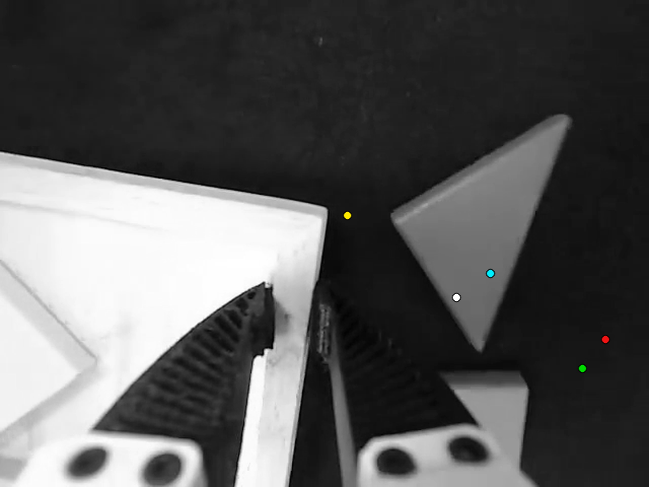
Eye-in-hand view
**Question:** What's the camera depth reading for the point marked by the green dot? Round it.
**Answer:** Around 6 in.

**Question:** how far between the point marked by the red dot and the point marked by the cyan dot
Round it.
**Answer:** Around 2 in.

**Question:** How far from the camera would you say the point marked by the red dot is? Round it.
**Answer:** Around 5 in.

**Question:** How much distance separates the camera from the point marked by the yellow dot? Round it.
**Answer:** Around 5 in.

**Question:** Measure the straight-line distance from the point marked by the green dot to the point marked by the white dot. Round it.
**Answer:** Around 2 in.

